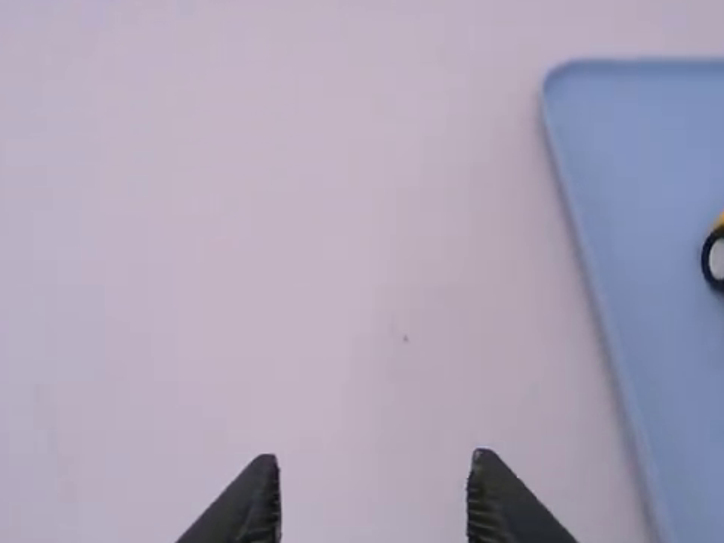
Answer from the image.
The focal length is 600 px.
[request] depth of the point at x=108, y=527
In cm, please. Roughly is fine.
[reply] Approximately 21 centimetres
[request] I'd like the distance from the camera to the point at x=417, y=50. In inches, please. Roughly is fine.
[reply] Approximately 15 inches
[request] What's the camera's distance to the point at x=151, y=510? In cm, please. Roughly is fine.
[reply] Approximately 22 centimetres
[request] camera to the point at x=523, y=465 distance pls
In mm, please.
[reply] Approximately 221 millimetres
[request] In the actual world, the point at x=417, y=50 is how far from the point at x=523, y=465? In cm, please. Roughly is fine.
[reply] Approximately 27 centimetres
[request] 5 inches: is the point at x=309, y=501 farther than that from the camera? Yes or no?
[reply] Yes
